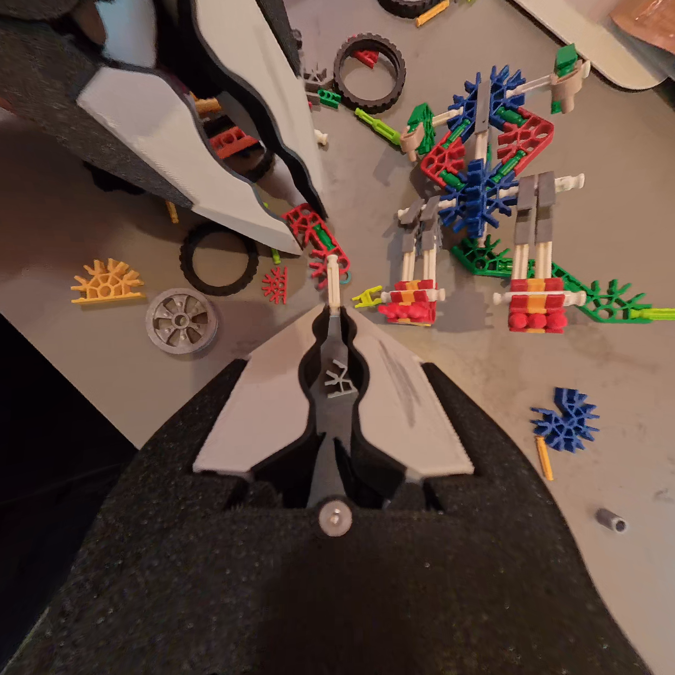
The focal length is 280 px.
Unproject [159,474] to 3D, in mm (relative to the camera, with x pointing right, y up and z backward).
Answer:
(-39, -30, -62)

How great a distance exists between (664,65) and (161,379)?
1.212 ft

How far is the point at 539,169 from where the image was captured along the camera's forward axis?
184 mm

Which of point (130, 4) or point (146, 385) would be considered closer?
point (130, 4)

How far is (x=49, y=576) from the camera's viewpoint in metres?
0.184

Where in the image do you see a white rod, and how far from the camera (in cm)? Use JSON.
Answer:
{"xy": [333, 279], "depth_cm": 15.2}

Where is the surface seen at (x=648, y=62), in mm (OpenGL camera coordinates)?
(204, 181, -186)

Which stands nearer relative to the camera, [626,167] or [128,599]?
[128,599]

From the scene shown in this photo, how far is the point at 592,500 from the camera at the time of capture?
17.2 cm

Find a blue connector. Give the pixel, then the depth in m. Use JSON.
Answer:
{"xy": [566, 420], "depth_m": 0.170}

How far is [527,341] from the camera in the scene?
0.176 meters

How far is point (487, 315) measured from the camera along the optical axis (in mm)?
177

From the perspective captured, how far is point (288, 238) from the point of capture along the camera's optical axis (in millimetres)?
149

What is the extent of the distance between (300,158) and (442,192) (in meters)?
0.097

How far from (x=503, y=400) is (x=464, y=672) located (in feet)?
0.531

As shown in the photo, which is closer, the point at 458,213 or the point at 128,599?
the point at 128,599

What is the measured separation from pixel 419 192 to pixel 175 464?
18.9 cm

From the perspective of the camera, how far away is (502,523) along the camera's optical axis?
5.4 centimetres

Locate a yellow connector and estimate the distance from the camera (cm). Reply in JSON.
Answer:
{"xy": [105, 281], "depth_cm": 16.5}

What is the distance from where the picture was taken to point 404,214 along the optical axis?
0.171 meters
